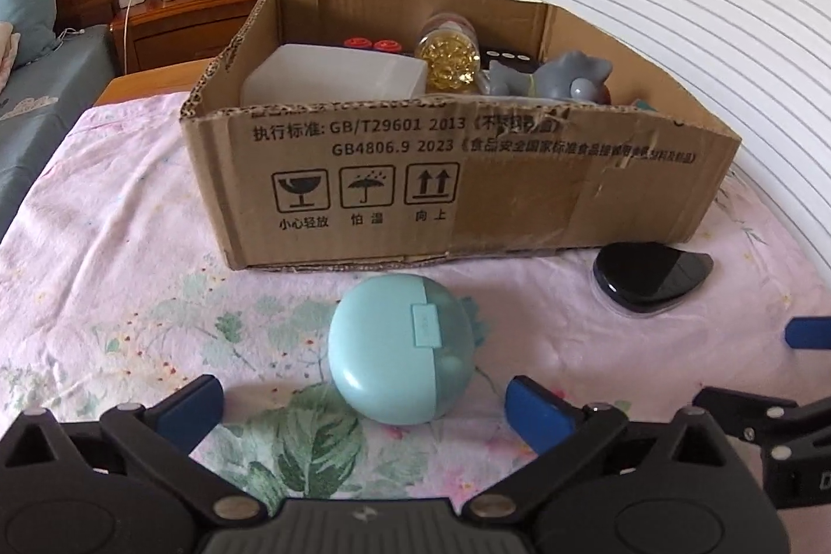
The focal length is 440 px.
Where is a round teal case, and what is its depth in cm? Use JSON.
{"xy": [400, 347], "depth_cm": 13.9}
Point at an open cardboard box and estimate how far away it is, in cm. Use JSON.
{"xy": [487, 183], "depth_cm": 15.8}
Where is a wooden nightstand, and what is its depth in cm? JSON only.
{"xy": [195, 11], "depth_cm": 81.9}
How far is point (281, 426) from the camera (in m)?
0.14
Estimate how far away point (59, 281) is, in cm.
18.2
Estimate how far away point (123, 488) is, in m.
0.06
